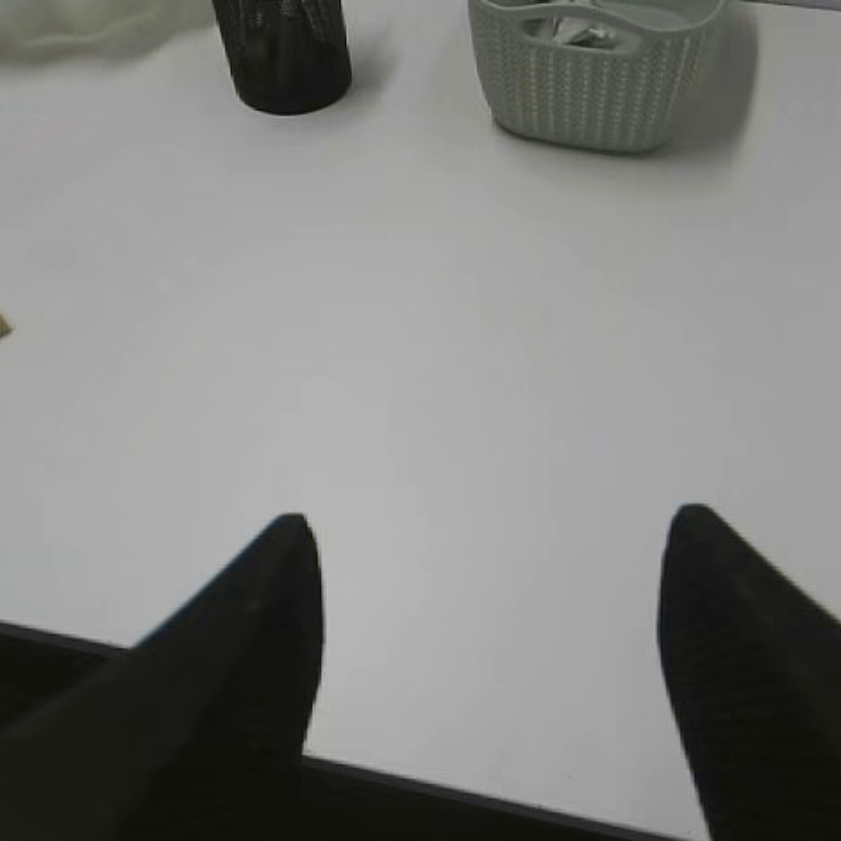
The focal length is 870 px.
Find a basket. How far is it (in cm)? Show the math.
Location: (611, 99)
Edges: (479, 75), (704, 75)
Apparent size = 704 − 479 = 225 px
True size ≈ 13.0 cm
Distance = focal length × true size ÷ apparent size = 870 × 13.0 ÷ 225 = 50.3 cm
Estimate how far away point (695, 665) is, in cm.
10.6
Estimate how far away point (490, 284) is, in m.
0.46
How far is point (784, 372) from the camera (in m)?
0.42
